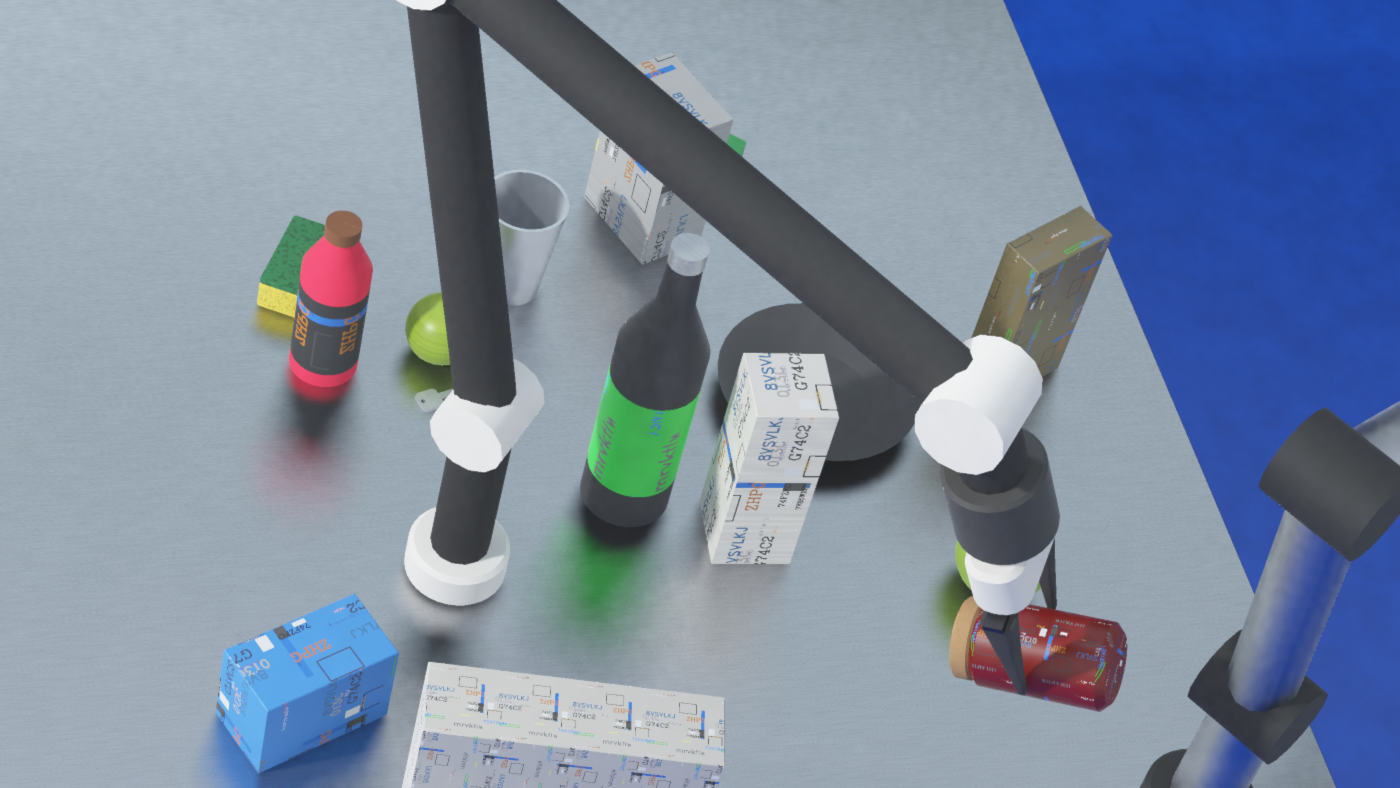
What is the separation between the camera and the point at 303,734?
243.5 centimetres

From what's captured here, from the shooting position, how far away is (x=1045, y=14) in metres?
4.147

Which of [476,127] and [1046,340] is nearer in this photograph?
[476,127]

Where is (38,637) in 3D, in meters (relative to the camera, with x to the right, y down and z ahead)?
(-0.514, 0.189, 2.481)

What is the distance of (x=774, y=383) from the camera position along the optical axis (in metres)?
2.543

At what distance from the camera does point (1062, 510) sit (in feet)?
9.089

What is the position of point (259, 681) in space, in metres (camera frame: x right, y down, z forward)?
(-0.330, 0.215, 2.393)

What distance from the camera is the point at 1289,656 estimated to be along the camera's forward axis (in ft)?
7.659

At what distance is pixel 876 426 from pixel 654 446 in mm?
272

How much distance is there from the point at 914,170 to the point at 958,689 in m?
0.605

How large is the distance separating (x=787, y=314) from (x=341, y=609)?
57.2cm

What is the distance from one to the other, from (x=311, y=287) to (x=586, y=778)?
52.7cm

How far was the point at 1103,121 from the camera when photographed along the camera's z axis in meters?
4.031

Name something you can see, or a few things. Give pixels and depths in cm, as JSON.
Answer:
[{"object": "key", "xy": [431, 399], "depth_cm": 271.3}]

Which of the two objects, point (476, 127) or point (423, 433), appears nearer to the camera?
point (476, 127)

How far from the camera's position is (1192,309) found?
383.7 cm

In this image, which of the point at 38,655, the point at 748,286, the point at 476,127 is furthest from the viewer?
the point at 748,286

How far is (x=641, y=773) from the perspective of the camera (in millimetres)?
2322
